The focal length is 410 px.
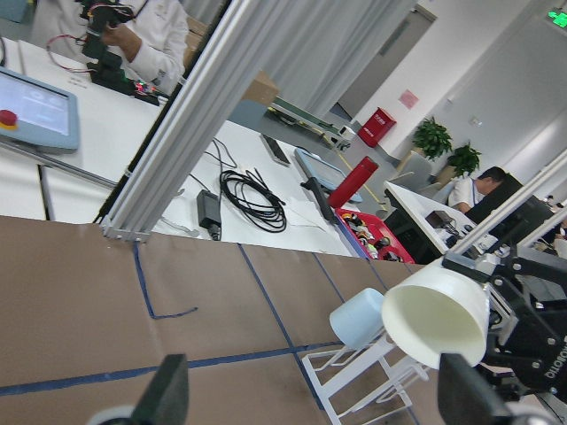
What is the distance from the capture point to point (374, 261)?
1196 millimetres

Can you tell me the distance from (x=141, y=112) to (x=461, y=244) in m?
1.116

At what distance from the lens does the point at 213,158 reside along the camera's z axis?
119.9 cm

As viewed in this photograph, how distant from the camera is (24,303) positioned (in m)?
0.469

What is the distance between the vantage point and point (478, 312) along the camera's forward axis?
37.4 centimetres

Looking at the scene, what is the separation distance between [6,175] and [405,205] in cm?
195.9

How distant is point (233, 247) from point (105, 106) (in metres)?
0.535

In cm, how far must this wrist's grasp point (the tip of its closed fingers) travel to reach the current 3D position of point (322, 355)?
61.5

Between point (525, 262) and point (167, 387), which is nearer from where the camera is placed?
point (167, 387)

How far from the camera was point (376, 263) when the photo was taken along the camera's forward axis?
119.9cm

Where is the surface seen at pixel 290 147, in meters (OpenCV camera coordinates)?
(0.018, -0.275, 1.688)

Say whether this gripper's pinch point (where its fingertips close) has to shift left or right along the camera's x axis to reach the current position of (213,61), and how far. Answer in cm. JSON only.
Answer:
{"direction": "left", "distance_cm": 9.5}

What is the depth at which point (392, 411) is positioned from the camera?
75.7 cm

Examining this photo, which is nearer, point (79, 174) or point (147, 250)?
point (147, 250)

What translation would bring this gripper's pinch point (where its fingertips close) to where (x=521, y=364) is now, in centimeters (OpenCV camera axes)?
(20.9, 8.4, 22.6)

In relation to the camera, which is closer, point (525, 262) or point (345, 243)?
point (525, 262)

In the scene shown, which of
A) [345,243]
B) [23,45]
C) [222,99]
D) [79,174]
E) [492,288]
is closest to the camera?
[492,288]

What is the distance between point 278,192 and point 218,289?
65.1 centimetres

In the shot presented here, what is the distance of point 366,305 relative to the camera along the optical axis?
0.660 metres

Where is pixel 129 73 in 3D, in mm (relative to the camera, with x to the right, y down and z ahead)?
(-525, -473, 1383)

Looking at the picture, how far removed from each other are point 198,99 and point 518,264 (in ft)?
1.271

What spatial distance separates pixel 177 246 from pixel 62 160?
0.984 ft

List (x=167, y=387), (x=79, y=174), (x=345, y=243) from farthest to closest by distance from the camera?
(x=345, y=243) > (x=79, y=174) > (x=167, y=387)

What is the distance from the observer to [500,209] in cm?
135.7

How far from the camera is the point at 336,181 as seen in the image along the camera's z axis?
5.436ft

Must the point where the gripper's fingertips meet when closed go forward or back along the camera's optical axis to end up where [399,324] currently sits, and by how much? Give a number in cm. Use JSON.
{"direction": "forward", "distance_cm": 28.8}

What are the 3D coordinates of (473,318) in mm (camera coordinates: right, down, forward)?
(168, 93, 369)
